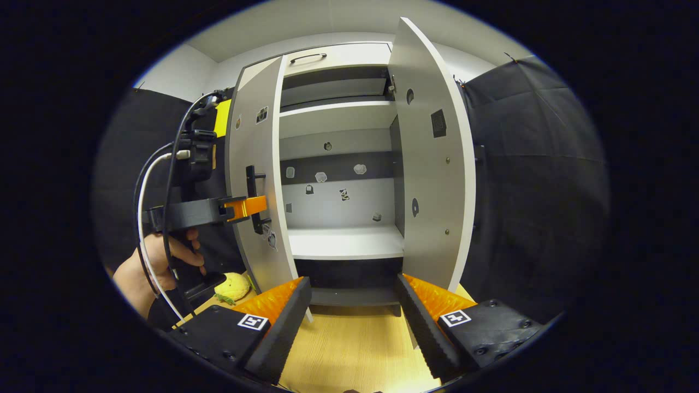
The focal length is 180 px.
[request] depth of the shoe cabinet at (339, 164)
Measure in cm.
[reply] 70.2 cm.
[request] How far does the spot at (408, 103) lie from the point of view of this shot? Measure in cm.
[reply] The camera is 28.2 cm from the spot at (408, 103).
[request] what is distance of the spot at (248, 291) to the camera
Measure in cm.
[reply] Close to 64.8 cm.
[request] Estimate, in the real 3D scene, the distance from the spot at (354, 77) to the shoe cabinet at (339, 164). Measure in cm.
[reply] approx 39.5 cm
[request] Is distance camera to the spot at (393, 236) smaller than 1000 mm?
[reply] yes
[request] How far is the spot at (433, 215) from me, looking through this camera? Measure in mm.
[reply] 240 mm from the camera.
